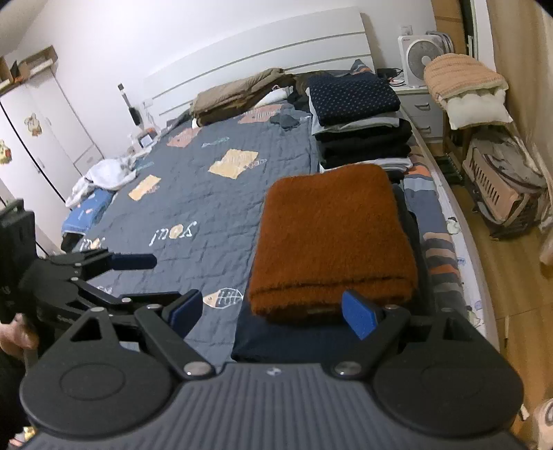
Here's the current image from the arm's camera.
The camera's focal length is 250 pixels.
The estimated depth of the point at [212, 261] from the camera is 643 millimetres.
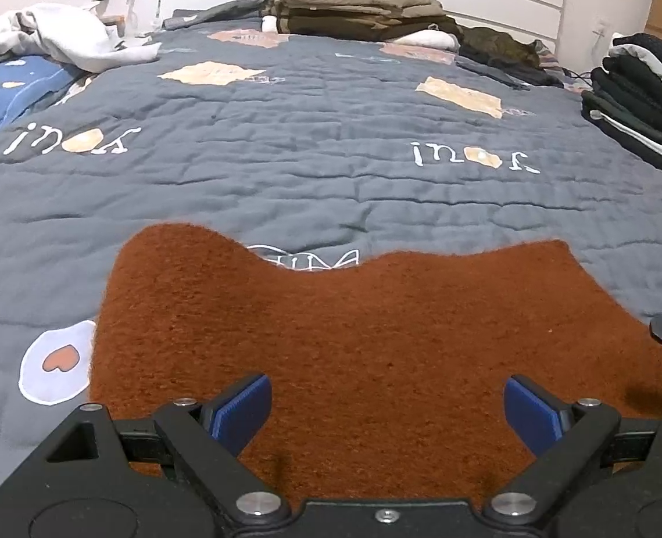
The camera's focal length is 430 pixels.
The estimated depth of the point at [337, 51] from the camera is 1094 millimetres.
